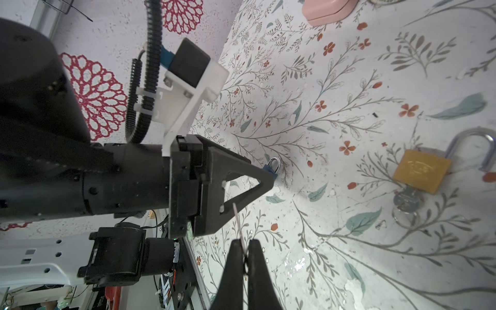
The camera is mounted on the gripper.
fingertip-to-brass padlock at pixel (421, 171) lateral offset: right by 127 mm
fingertip-to-blue padlock at pixel (274, 158) lateral offset: right by 42 mm
fingertip advance needed to reach the blue padlock at pixel (274, 158): 148 mm
distance camera to the brass padlock at pixel (421, 171): 125 mm
